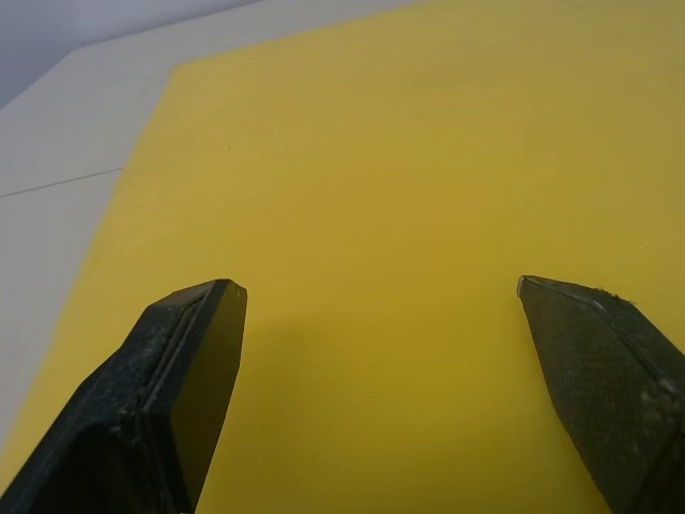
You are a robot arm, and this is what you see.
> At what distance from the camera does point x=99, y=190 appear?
22.2 centimeters or so.
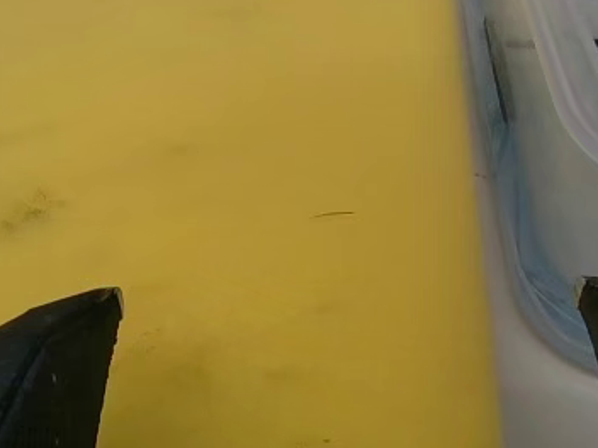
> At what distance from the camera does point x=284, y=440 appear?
10.9 centimeters or so.
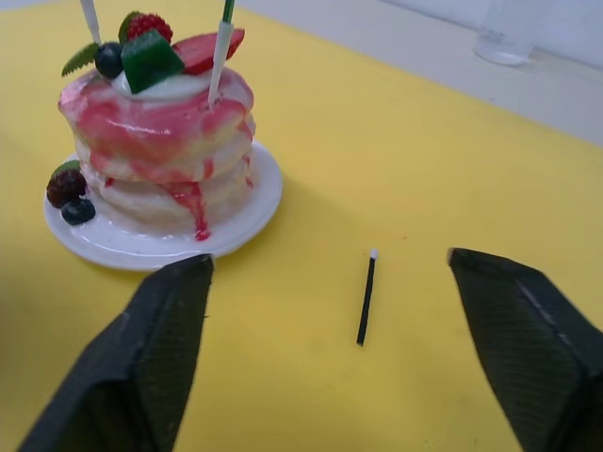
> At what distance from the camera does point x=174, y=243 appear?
17.0 centimeters or so.
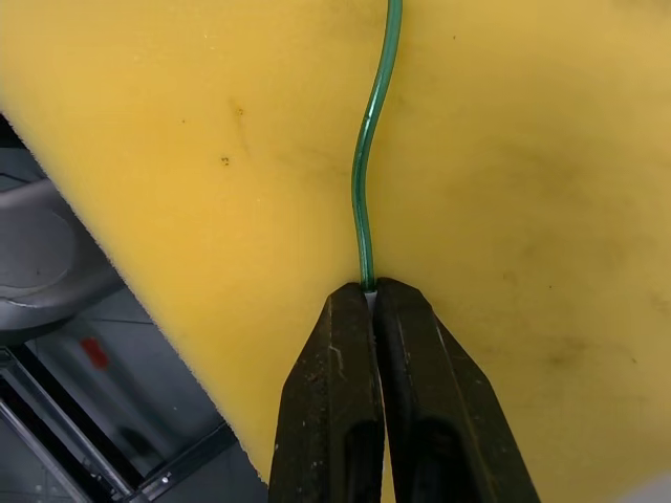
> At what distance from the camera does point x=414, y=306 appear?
8.3 centimeters or so.
